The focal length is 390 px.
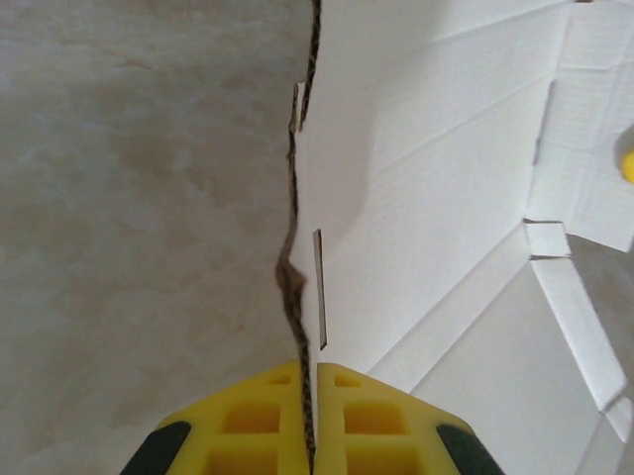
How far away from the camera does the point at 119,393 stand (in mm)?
205

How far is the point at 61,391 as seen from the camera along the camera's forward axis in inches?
7.78

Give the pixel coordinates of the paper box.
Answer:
(436,178)

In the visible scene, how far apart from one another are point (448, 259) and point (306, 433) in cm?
14.0

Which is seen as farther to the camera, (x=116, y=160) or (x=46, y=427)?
(x=116, y=160)

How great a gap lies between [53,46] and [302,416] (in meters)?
0.365

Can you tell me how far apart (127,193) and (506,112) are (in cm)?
23.4

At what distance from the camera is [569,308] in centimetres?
27.8

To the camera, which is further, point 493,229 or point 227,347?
point 227,347

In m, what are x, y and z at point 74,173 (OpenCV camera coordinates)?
(-0.158, -0.045, 0.259)

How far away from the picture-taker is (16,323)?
206mm

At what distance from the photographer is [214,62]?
0.356 m

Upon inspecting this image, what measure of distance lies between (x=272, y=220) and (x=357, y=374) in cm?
21.4

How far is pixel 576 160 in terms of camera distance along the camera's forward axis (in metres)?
0.213

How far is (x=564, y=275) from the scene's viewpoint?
0.266 metres

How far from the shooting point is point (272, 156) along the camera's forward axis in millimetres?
320

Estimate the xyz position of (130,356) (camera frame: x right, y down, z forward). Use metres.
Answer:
(-0.100, 0.065, 0.215)
